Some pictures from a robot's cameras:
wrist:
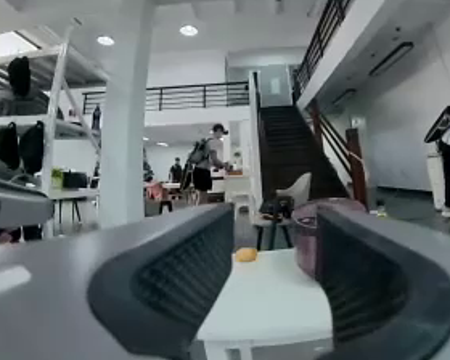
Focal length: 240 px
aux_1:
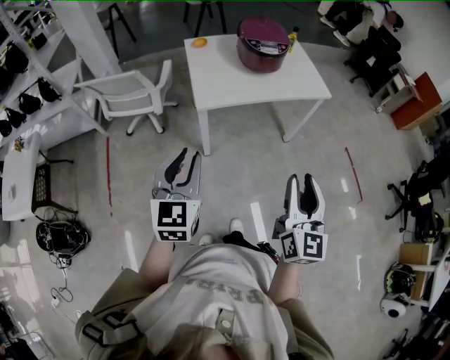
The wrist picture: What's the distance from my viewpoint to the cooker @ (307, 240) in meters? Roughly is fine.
0.7 m.
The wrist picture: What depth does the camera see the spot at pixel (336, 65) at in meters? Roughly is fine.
3.2 m.
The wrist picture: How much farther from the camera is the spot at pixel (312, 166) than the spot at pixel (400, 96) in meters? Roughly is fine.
1.2 m.
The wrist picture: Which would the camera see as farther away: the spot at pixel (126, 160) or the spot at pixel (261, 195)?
The spot at pixel (261, 195).
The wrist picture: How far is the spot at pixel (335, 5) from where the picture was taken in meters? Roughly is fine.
2.9 m.
